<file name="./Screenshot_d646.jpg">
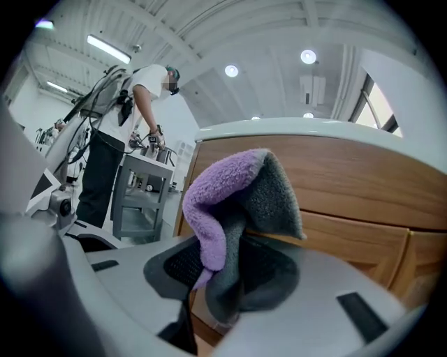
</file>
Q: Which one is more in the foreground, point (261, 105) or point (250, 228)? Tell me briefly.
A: Closer: point (250, 228)
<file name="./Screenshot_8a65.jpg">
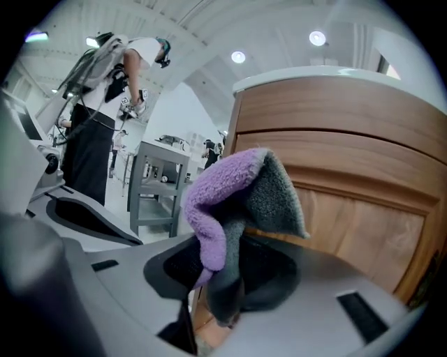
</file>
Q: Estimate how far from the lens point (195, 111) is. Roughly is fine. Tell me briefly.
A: Looks like 11 feet.
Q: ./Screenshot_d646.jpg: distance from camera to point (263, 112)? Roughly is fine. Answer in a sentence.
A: It's about 14 feet away.
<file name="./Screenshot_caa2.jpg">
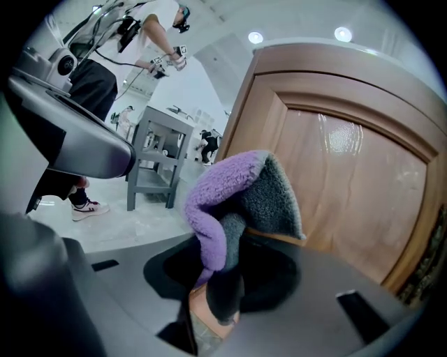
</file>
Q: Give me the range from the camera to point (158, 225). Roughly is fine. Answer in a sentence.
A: Point (158, 225) sits about 2 feet away.
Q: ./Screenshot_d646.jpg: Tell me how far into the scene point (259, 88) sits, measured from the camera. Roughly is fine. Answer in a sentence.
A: Its depth is about 11 feet.
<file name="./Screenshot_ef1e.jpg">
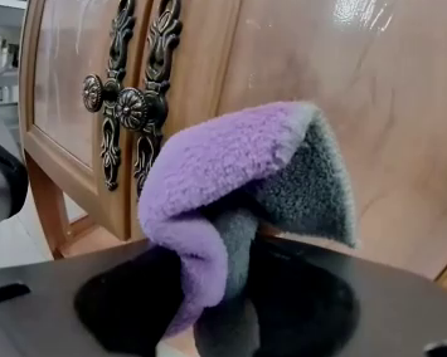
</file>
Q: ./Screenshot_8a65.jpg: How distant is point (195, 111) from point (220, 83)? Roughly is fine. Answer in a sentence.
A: I'd say 7 feet.
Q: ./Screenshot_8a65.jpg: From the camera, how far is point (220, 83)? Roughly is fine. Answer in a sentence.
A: Its depth is about 12 feet.
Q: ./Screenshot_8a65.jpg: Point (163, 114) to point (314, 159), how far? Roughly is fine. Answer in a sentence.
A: They're about 11 feet apart.
